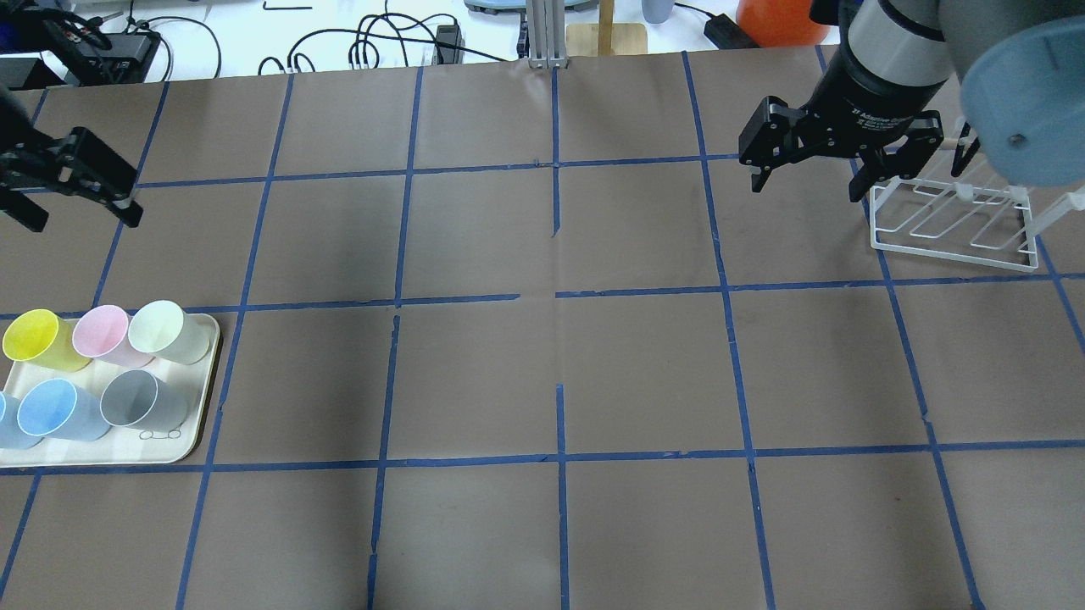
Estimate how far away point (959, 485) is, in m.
0.75
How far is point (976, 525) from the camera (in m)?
0.72
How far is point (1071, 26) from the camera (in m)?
0.25
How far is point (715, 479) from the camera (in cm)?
76.6
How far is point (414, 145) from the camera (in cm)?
101.8
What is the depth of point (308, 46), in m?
1.24
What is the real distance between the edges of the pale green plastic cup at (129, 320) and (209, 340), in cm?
10.2
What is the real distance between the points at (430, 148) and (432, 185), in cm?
7.4
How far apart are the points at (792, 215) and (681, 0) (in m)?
0.59
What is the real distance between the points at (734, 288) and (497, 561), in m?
0.50
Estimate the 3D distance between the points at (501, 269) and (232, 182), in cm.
49.8
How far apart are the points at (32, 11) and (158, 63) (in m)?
0.96
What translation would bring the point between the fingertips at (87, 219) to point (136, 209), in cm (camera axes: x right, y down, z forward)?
5.3, -0.7, -1.3
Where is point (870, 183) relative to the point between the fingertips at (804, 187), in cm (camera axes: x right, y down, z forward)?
4.3, 0.3, -3.7
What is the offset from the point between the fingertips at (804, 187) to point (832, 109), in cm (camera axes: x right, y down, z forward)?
-3.5, -3.2, -12.8
